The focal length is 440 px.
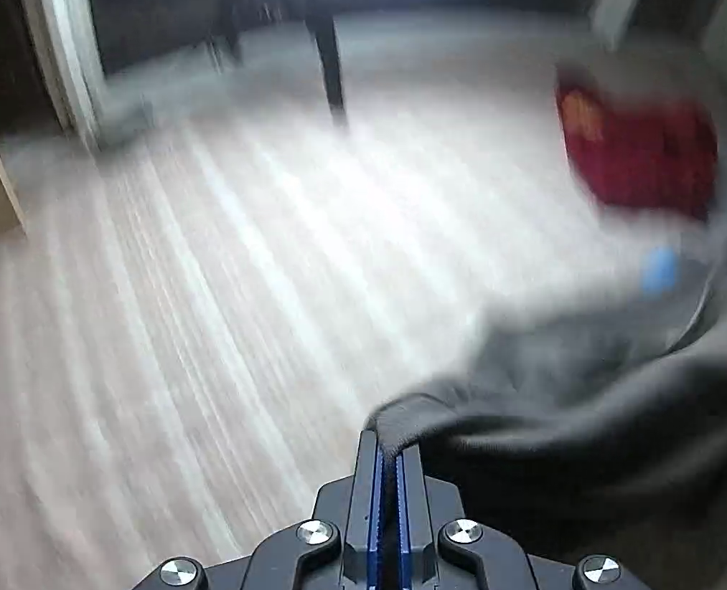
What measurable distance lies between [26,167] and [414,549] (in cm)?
46.4

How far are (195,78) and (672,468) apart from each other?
1.652 feet

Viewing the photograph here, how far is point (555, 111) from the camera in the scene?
17.16 inches

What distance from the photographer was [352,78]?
1.398ft

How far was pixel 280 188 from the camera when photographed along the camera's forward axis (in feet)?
1.05

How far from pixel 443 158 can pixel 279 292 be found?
187mm

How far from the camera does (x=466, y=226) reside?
12.30 inches

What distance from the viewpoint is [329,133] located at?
36.4 centimetres

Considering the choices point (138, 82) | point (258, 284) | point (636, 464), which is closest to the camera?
point (636, 464)

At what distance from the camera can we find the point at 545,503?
0.12 meters

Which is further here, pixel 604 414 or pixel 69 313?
pixel 69 313

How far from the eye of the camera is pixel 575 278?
0.29 meters

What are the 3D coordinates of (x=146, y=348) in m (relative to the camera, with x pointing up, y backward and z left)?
(-0.030, -0.239, 0.129)

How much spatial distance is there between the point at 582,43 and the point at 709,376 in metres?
0.74

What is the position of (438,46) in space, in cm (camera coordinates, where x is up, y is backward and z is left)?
(31.9, -49.7, -9.0)

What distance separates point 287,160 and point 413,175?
0.10 m

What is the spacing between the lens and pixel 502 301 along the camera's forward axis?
27.6 cm

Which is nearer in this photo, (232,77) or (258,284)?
(258,284)

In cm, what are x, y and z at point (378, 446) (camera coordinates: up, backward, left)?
(-3.9, -10.9, -0.4)

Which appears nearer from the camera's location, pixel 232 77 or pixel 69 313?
pixel 69 313

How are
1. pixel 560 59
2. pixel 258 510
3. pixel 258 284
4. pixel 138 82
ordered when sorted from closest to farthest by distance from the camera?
pixel 258 510, pixel 258 284, pixel 138 82, pixel 560 59

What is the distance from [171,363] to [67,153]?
0.27m

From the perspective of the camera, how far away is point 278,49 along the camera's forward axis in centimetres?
45.4
